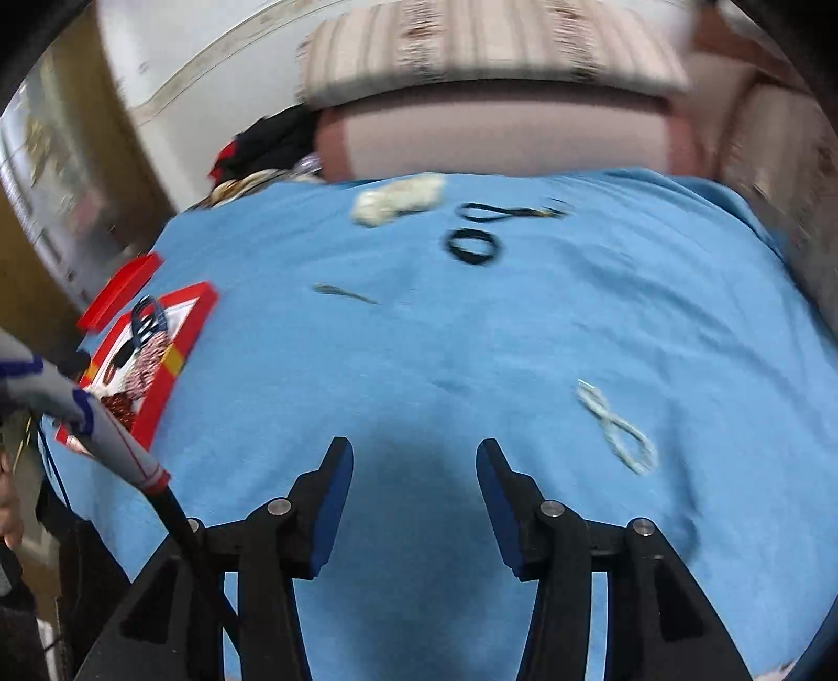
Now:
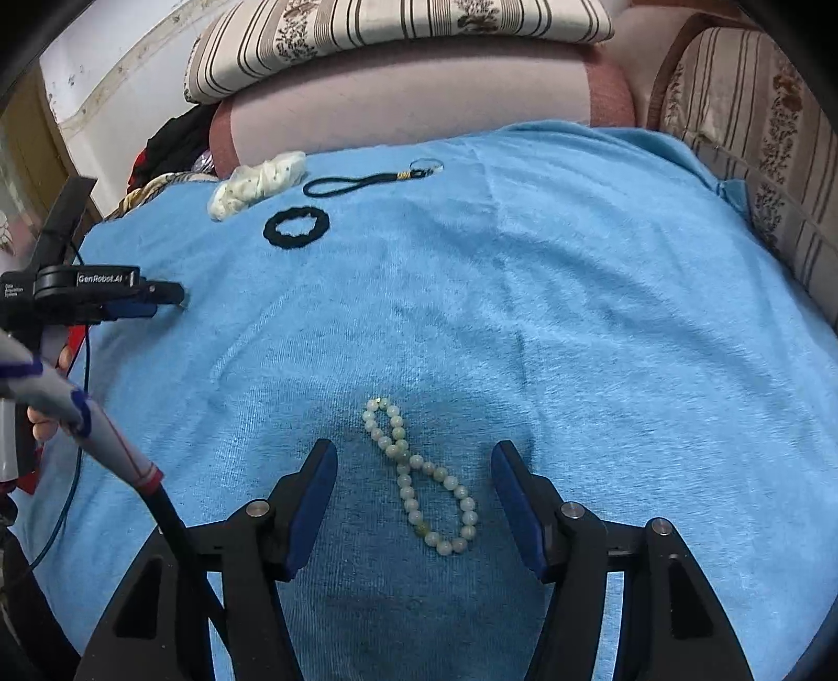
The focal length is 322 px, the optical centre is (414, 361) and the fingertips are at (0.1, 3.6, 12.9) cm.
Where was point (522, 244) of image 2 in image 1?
[651, 289]
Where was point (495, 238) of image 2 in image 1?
[631, 280]
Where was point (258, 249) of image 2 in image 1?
[440, 262]
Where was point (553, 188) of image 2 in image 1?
[658, 241]
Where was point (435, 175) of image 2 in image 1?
[571, 218]
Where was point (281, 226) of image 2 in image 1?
[458, 243]
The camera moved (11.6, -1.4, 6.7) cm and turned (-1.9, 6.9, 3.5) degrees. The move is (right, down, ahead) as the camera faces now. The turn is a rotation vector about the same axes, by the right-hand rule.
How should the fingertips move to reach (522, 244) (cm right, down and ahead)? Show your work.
Match in image 1: (651, 289)
Lens distortion: too large to triangulate
Estimated depth ≈ 18.5 cm
Right of the camera ≈ 6.8 cm
Down from the camera ≈ -7.3 cm
Offset = (right, down, depth) - fingertips = (6.8, -7.3, 18.5) - (0.1, 3.6, 12.9) = (6.7, -10.9, 5.6) cm
Between the fingers? no
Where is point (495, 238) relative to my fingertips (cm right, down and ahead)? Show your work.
Match in image 1: (631, 280)
Lens distortion: too large to triangulate
Estimated depth ≈ 19.3 cm
Right of the camera ≈ 5.2 cm
Down from the camera ≈ -7.9 cm
Offset = (right, down, depth) - fingertips = (5.2, -7.9, 19.3) - (0.1, 3.6, 12.9) = (5.1, -11.5, 6.4) cm
Between the fingers? no
